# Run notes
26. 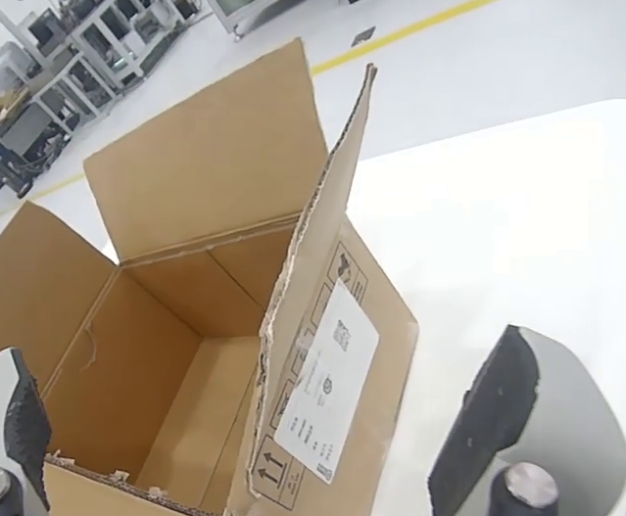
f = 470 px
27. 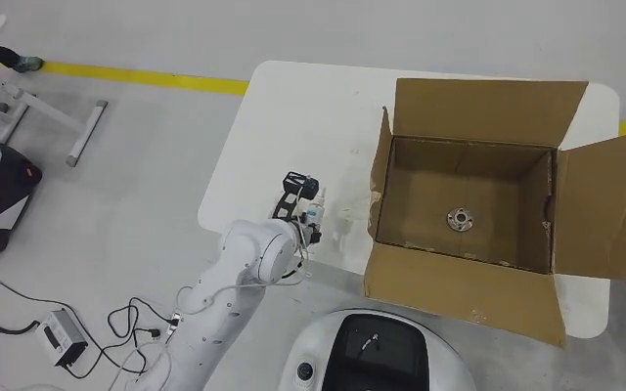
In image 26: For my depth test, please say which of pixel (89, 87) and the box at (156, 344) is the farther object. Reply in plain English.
Pixel (89, 87).
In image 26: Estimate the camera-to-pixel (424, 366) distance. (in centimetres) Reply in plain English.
41.9 centimetres from the camera.
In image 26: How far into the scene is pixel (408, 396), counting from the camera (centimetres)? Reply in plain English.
40.7 centimetres, roughly.
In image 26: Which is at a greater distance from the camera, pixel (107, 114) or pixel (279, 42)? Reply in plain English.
My answer is pixel (107, 114).
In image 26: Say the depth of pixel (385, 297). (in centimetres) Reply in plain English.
Close to 39.6 centimetres.
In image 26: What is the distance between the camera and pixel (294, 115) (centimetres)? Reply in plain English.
36.4 centimetres, roughly.
